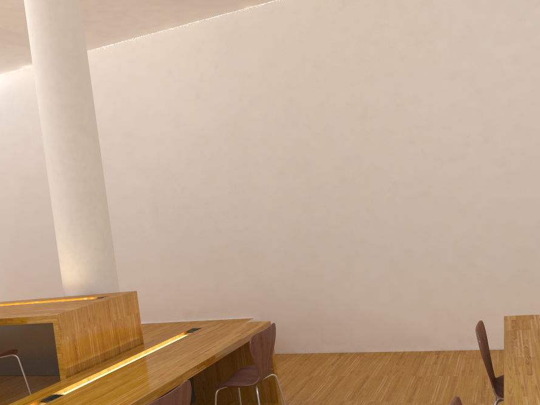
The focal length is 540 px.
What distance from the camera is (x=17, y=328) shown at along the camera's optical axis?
4336 millimetres

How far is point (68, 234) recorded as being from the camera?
164 inches

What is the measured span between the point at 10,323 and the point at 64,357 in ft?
1.51

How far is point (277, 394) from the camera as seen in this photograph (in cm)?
400

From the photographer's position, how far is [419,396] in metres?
3.77

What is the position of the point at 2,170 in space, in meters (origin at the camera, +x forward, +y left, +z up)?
(6.83, 3.39, 0.40)

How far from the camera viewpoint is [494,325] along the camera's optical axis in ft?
15.1

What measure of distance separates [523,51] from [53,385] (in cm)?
424

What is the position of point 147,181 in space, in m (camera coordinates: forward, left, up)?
(5.96, 1.36, 0.23)

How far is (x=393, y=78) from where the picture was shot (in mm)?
4864

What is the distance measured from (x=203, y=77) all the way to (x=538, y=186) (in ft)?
10.9

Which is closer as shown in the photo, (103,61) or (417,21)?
(417,21)

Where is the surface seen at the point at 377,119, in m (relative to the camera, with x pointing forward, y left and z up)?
(4.93, -0.98, 0.76)

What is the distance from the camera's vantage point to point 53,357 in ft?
13.8

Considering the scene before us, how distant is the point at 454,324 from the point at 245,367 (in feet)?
6.87

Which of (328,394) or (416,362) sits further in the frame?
(416,362)

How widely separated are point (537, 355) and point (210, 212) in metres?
3.75

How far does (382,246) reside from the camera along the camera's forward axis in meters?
4.96

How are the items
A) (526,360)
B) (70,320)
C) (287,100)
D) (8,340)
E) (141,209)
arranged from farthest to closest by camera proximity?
(141,209), (287,100), (8,340), (70,320), (526,360)

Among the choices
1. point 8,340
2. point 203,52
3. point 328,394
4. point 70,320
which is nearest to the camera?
point 70,320

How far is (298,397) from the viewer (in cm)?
406

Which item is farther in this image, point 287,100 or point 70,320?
point 287,100

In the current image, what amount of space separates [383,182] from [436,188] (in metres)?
0.47
